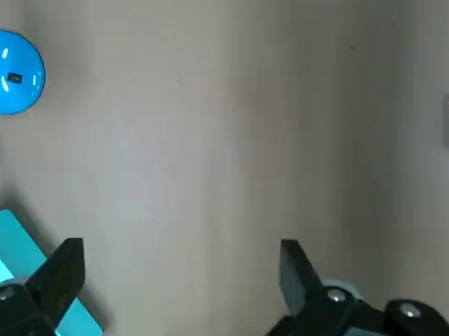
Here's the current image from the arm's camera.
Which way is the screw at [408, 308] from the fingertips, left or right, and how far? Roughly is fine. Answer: My estimate is 0.07 m right.
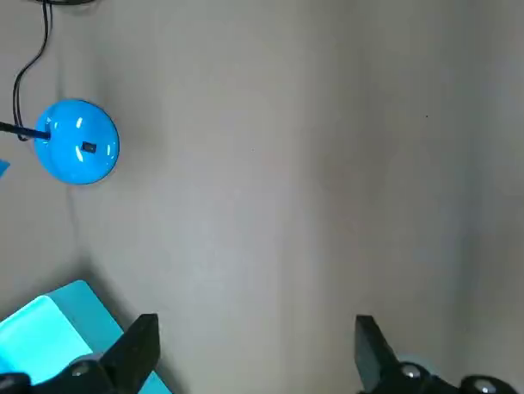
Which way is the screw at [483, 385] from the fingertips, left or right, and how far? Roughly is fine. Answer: My estimate is 0.06 m right.
